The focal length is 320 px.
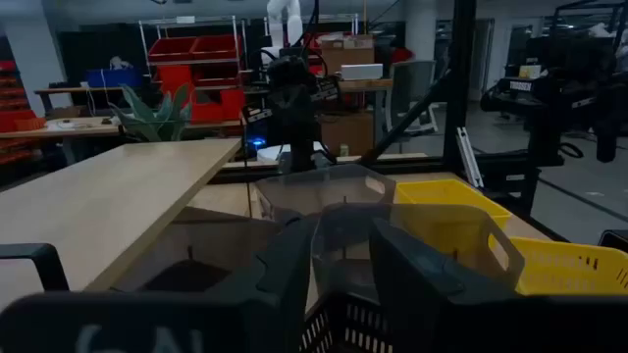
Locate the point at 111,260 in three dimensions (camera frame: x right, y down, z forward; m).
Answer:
(-0.126, 0.050, 0.193)

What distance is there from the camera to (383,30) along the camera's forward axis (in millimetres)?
4519

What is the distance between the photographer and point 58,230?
238mm

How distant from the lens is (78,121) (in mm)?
2620

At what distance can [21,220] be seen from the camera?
26.1 cm

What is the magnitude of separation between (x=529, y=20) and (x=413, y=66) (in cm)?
267.7

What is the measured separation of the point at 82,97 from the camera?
453.2cm

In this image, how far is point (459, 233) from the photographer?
0.409 m

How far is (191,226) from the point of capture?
1.828 ft

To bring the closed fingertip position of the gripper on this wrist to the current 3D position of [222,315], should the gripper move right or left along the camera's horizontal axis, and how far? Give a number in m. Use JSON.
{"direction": "left", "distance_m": 0.020}

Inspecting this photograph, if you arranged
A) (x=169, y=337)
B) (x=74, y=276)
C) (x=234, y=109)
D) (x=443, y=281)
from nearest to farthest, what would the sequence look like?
(x=169, y=337) → (x=443, y=281) → (x=74, y=276) → (x=234, y=109)

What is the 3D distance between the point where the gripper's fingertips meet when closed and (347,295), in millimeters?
208

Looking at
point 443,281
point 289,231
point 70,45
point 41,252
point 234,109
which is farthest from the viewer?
point 70,45

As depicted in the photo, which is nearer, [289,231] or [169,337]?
[169,337]

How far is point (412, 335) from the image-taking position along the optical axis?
74 millimetres

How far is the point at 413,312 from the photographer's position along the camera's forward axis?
73mm

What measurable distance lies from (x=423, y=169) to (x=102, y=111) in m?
5.121

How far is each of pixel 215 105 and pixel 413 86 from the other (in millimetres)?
1998

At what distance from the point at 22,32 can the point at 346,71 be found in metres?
4.412

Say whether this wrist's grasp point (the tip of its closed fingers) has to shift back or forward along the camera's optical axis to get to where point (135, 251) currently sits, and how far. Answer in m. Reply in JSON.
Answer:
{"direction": "forward", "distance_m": 0.104}

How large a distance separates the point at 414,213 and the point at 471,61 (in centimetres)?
51.7

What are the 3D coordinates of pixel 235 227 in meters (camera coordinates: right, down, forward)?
(-0.138, 0.083, 0.549)

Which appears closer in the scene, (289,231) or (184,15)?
(289,231)

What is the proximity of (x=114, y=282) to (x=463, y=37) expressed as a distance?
2.608 ft

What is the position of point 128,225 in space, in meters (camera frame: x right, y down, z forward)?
(-0.143, 0.034, 0.240)

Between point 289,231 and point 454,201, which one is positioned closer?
point 289,231

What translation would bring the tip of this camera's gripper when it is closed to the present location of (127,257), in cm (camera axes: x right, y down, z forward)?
(-13.3, 3.1, 9.5)
